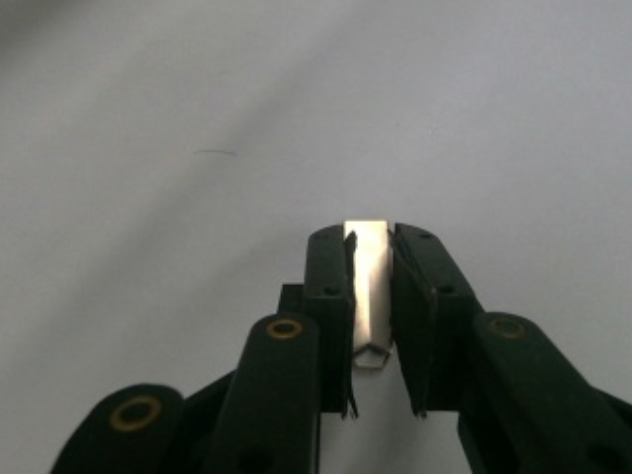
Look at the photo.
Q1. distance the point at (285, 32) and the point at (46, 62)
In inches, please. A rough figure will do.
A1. 3 inches

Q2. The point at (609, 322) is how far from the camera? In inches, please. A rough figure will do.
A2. 4 inches

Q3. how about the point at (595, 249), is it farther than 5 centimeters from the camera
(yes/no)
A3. yes

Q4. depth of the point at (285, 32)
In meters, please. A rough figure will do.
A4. 0.14 meters

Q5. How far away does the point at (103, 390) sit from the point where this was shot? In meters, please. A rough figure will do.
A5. 0.10 meters

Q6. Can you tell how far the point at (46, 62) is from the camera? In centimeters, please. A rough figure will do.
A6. 13 centimeters

